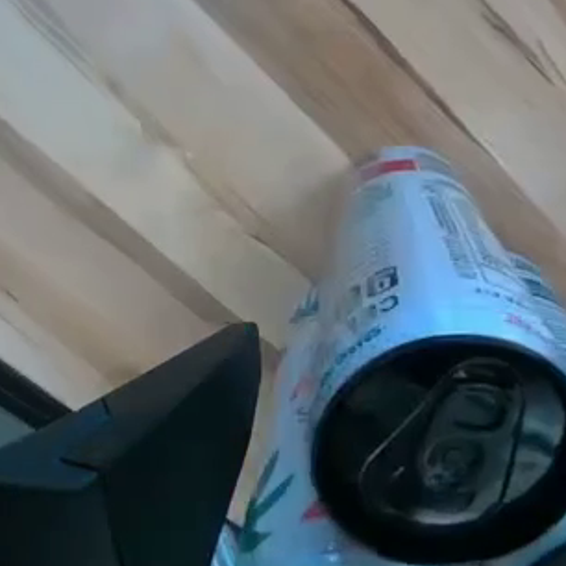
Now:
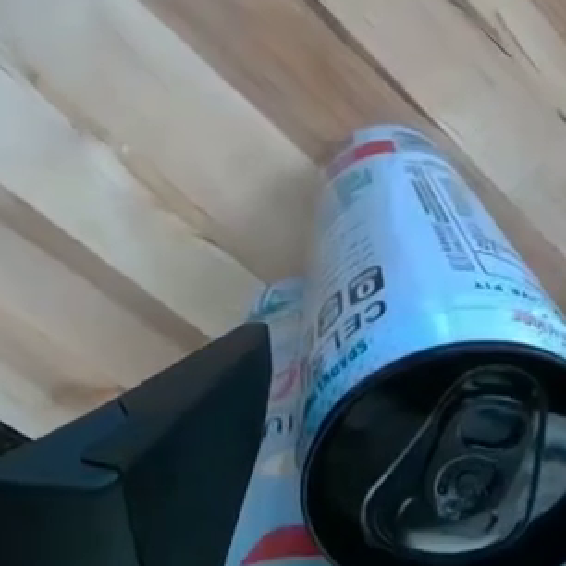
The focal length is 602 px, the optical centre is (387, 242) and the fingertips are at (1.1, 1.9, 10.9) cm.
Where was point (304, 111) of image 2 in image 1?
[354, 123]
